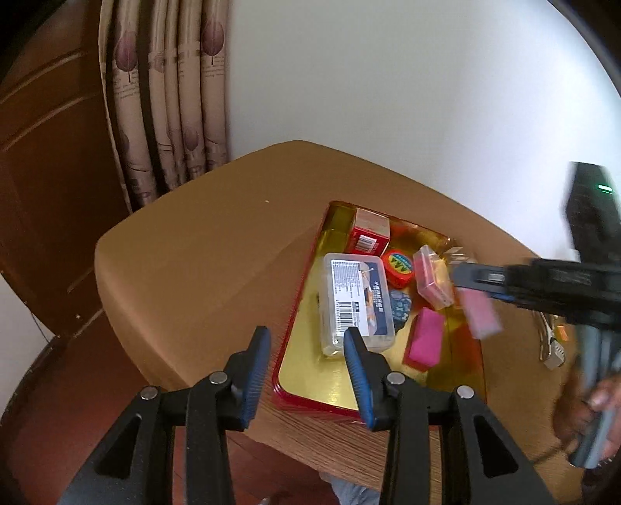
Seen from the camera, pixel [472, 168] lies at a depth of 447 millimeters.
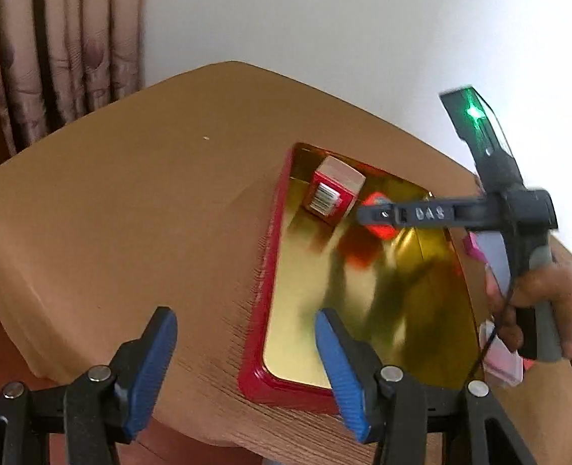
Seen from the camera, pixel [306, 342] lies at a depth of 225 millimeters.
